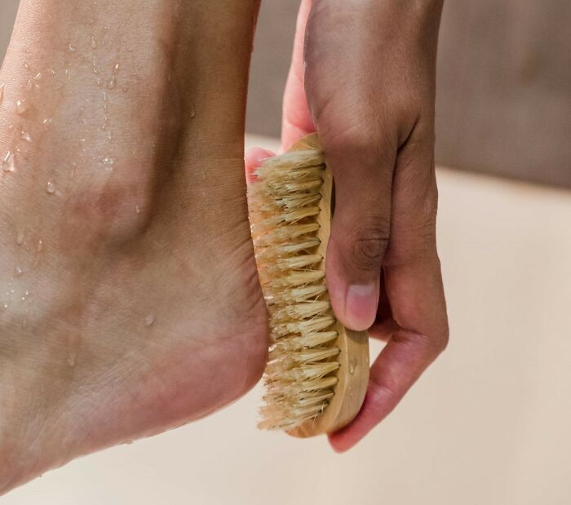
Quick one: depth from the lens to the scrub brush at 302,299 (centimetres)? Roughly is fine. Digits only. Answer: 44
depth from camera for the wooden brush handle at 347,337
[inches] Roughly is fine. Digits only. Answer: 18
